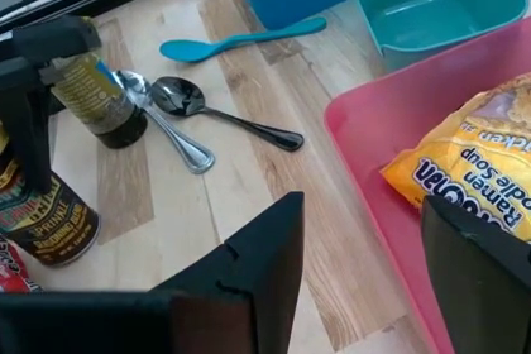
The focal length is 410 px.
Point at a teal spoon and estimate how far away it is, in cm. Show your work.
Position in the image: (238, 34)
Endpoints: (162, 54), (322, 29)
Size in pixels = √((322 − 162)² + (54 − 29)²) = 162 px
Real size ≈ 17.2 cm
Depth = focal length × real size ÷ size in pixels = 410 × 17.2 ÷ 162 = 43.5 cm
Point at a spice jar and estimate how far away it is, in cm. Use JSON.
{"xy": [99, 101], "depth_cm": 33.9}
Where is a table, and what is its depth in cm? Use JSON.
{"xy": [130, 250], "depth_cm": 29.5}
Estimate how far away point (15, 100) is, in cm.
23.9
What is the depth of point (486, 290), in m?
0.071
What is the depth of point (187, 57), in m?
0.433
